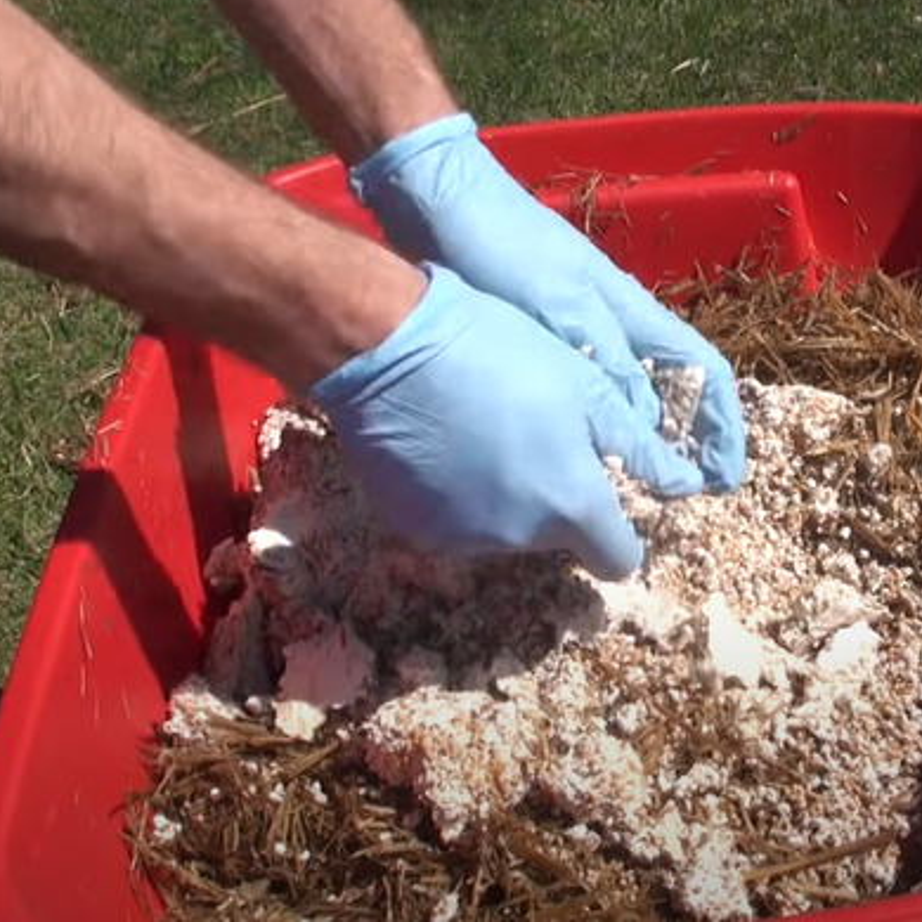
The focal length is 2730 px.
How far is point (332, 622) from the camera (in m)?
1.132
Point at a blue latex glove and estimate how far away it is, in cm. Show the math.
Pixel: (547, 275)
Edge pixels: (386, 147), (741, 436)
Size in the image = sqrt((741 - 386)**2 + (436 - 147)**2) = 458 px
Actual size ~ 19.0 cm
Distance = focal length * actual size / size in the image = 2730 * 19.0 / 458 = 113.3 cm
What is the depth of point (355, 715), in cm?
109.9
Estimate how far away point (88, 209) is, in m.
0.907
